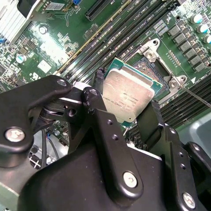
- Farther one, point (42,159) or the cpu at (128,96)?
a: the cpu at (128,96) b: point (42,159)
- b: point (42,159)
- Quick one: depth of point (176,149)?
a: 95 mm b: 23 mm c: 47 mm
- a: 95 mm
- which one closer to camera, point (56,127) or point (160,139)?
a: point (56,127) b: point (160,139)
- b: point (160,139)
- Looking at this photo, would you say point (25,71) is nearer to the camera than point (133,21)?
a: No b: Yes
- a: No
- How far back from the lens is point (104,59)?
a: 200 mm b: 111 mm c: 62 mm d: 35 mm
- a: 200 mm
